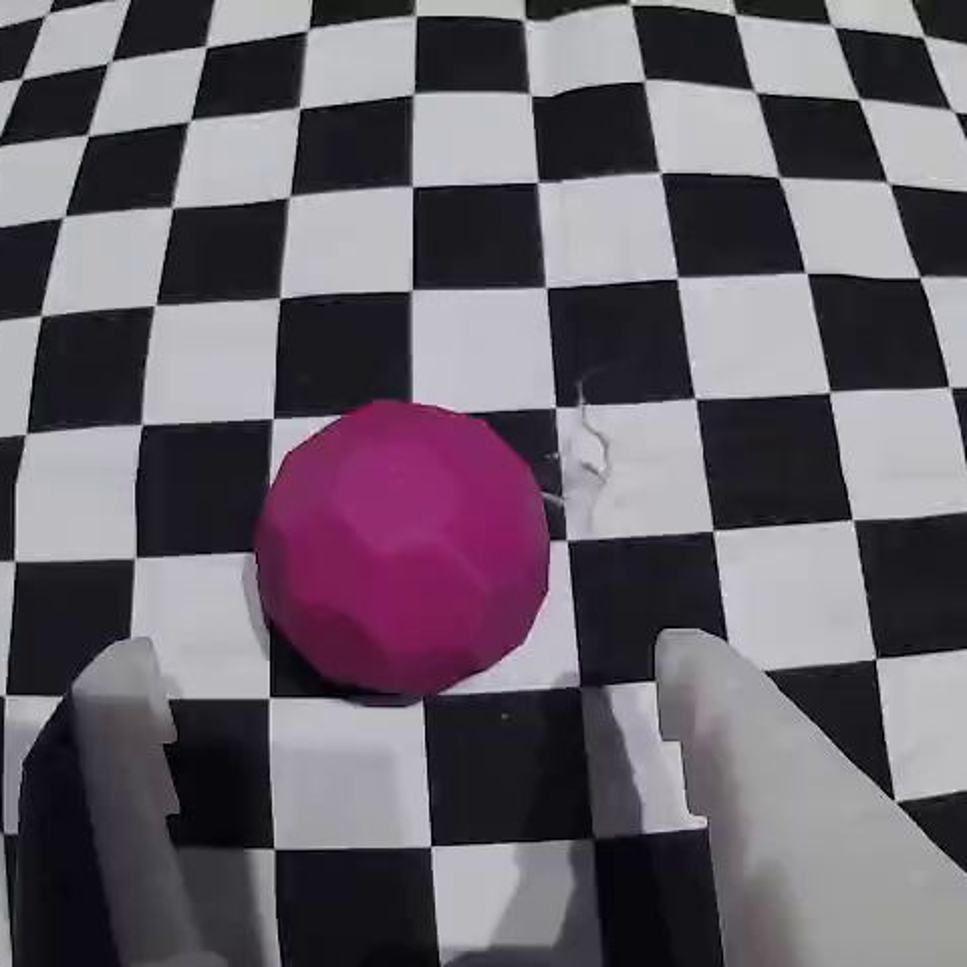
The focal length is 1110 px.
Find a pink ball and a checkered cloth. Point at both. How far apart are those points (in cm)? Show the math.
Pink ball: at (401, 532), depth ~ 11.3 cm
Checkered cloth: at (810, 240), depth ~ 16.9 cm
Offset across the image ~ 7.1 cm
Depth offset = 16.9 - 11.3 = 5.6 cm
Total distance = sqrt(offset across the image**2 + depth offset**2) = sqrt(7.1**2 + 5.6**2) = 9.0 cm
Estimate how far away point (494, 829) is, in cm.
13.1
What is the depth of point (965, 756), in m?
0.139
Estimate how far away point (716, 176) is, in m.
0.173
